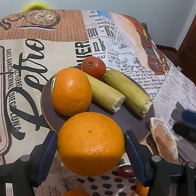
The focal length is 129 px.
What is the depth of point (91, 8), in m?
1.033
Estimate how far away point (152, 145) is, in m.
0.188
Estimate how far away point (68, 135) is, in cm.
10.1
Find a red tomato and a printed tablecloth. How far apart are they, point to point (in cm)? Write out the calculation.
Red tomato: pixel (93, 67), depth ≈ 23.3 cm
Printed tablecloth: pixel (7, 82), depth ≈ 22.8 cm
Difference in the image plane ≈ 18.2 cm
Depth difference = 23.3 - 22.8 = 0.5 cm
Total distance = √(difference in the image plane² + depth difference²) = √(18.2² + 0.5²) = 18.2 cm
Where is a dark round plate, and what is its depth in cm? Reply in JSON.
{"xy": [132, 123], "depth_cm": 20.3}
